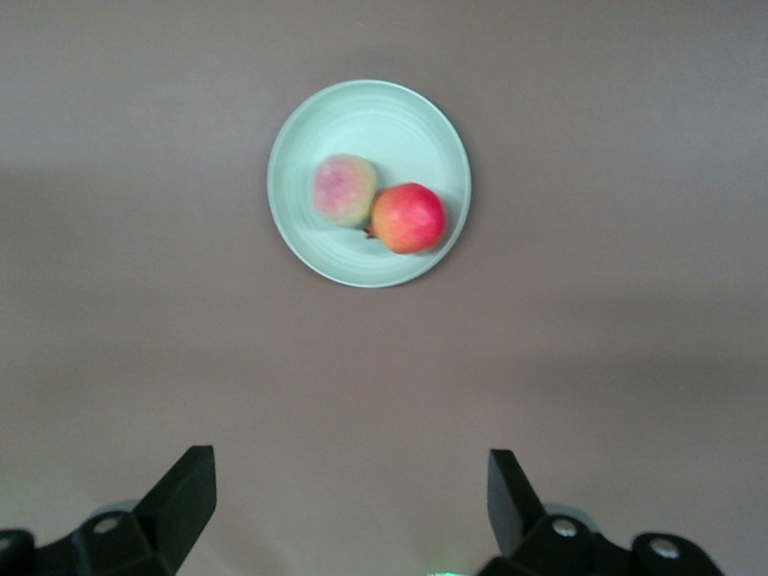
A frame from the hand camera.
On the wrist cam picture, the plate at [360, 115] is away from where the fingers aim, vertically, by 21.3 centimetres up.
The forward distance from the fingertips along the gripper's axis to the plate at [360, 115] is 38.5 centimetres.
